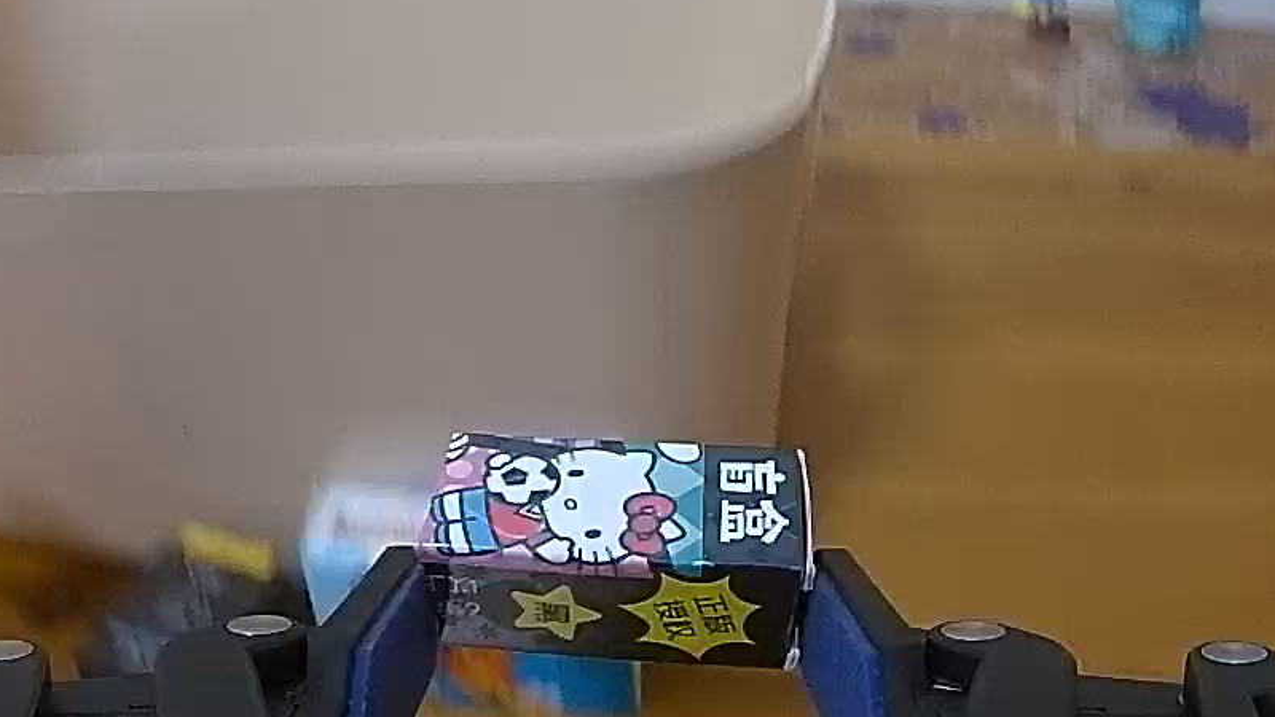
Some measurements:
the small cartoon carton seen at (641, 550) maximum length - 44 mm
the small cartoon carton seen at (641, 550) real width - 26 mm
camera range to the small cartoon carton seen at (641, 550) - 132 mm
